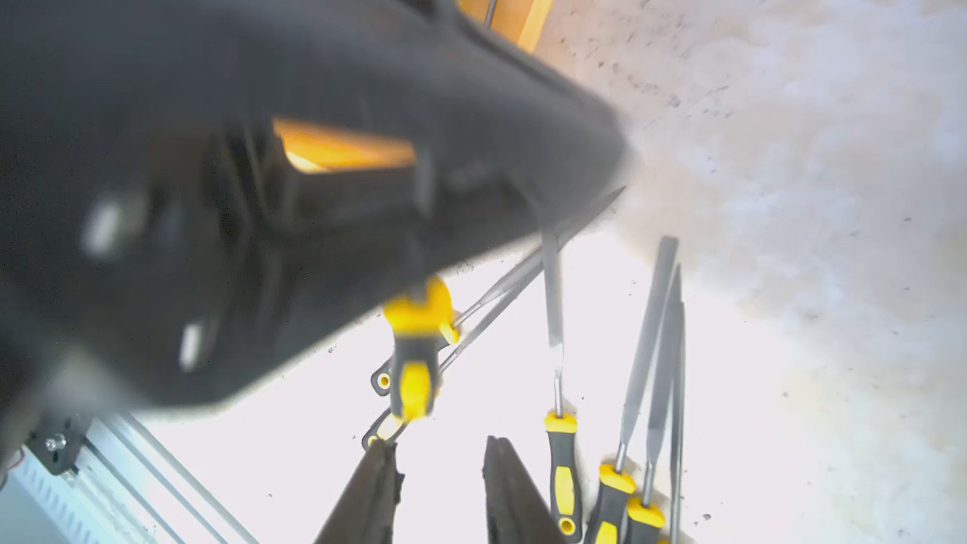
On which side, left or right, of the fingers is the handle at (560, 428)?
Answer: Right.
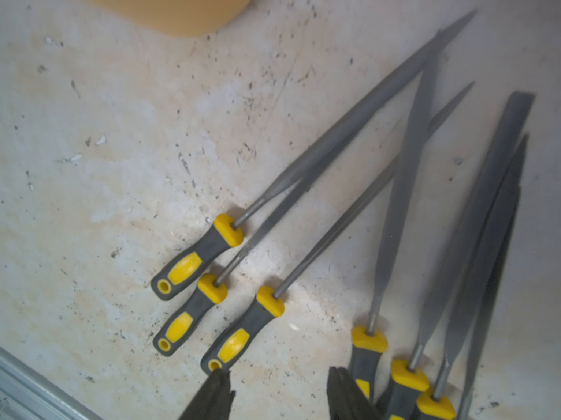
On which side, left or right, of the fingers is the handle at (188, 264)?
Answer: Left.
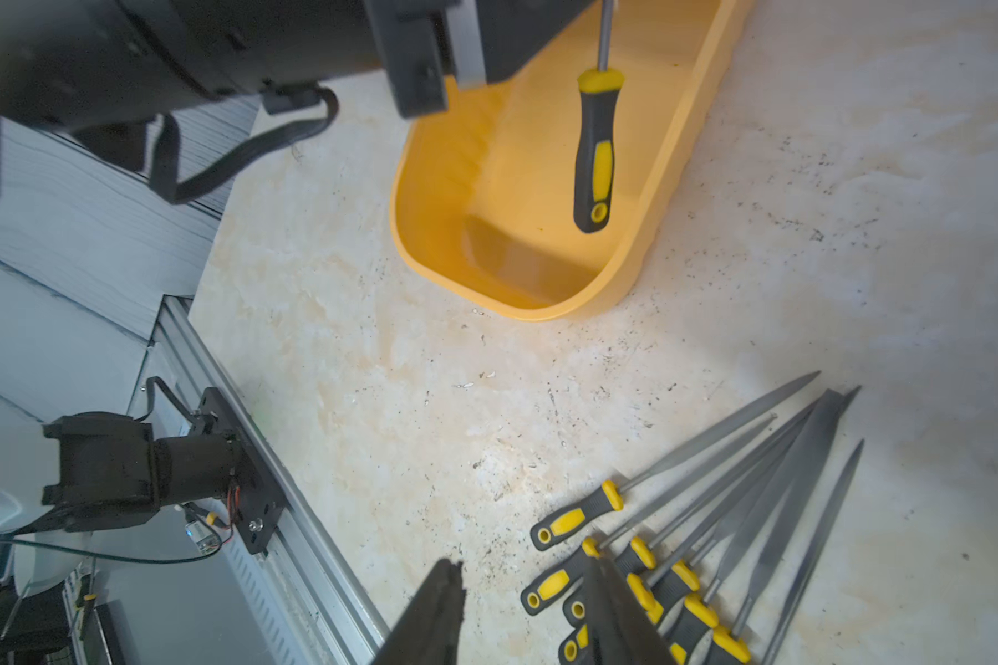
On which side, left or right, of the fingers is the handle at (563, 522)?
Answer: Right.
